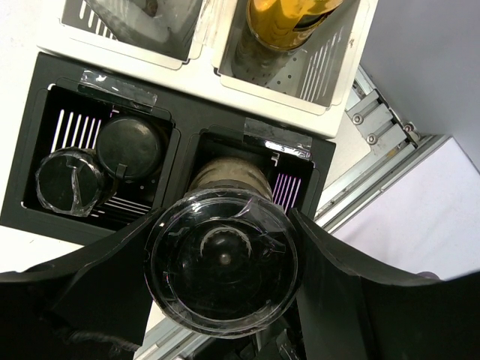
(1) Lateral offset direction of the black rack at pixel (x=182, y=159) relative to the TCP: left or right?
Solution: left
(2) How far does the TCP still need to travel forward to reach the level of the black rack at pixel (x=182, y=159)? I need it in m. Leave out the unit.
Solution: 0.044
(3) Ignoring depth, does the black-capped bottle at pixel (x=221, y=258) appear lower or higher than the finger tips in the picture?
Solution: lower
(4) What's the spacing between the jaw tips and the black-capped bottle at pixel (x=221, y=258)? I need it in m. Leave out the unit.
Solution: 0.040
